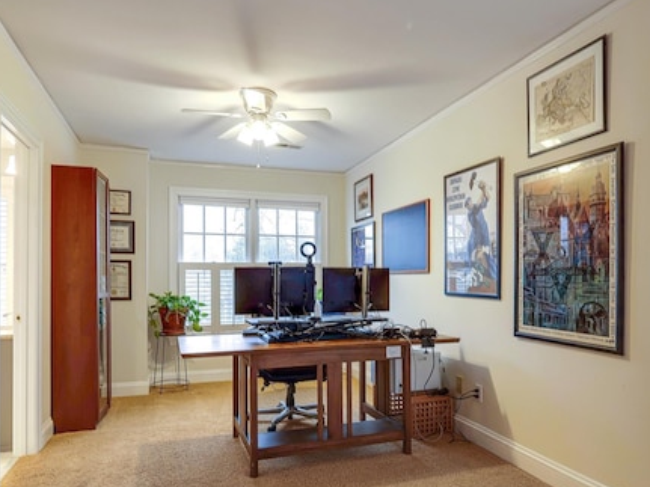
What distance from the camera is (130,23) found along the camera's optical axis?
273cm

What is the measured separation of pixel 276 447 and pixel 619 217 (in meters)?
2.31

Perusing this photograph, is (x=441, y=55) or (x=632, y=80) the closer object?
(x=632, y=80)

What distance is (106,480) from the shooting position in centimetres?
304

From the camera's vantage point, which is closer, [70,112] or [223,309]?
[70,112]

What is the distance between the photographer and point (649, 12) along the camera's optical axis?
2154 millimetres

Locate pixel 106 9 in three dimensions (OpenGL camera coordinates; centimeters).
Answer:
(-105, 114, -261)

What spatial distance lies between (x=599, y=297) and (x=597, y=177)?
0.60 metres

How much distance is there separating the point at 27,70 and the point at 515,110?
3.04 metres

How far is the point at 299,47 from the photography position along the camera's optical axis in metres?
2.95

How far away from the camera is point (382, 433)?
10.6 feet

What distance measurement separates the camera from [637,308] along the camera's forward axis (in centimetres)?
215

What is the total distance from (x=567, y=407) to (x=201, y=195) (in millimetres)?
4611

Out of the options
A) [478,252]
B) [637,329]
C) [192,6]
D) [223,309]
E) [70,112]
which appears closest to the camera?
[637,329]

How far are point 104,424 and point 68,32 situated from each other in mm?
2941

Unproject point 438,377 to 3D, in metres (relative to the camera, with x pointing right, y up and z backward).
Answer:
(0.89, -1.05, -3.79)

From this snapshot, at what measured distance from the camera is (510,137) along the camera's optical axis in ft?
10.1

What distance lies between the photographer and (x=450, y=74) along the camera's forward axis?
324 cm

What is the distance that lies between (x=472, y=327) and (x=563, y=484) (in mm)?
1179

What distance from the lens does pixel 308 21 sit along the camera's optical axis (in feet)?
8.72

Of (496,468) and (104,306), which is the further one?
(104,306)

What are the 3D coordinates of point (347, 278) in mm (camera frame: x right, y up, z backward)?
(172, -250, -3572)

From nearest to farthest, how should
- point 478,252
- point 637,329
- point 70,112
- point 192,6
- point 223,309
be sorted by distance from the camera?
point 637,329
point 192,6
point 478,252
point 70,112
point 223,309
